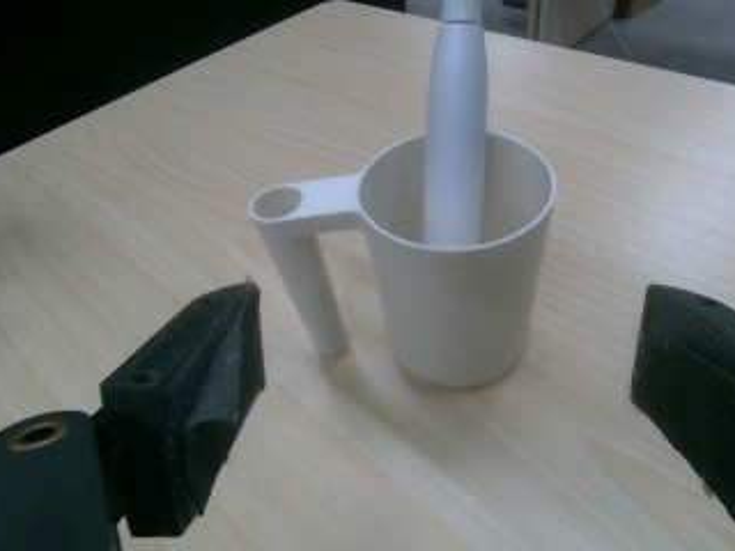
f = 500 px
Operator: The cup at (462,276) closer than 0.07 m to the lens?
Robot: Nope
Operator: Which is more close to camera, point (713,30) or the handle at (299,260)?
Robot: The handle at (299,260)
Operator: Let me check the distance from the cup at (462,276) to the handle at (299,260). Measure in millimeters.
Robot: 69 mm
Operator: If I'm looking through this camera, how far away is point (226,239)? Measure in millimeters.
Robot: 337 mm
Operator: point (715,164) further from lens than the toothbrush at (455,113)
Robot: Yep
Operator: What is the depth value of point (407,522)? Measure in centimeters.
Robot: 20.1 cm
